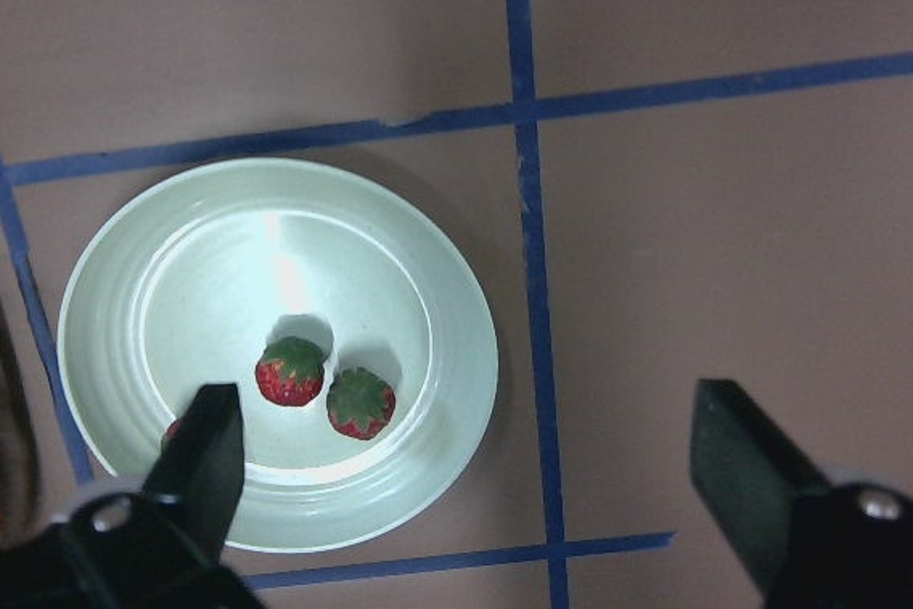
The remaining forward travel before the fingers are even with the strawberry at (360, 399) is 17.5 cm.
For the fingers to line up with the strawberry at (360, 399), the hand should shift 3.9 cm to the left.
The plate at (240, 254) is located 21.1 cm from the end effector's fingertips.
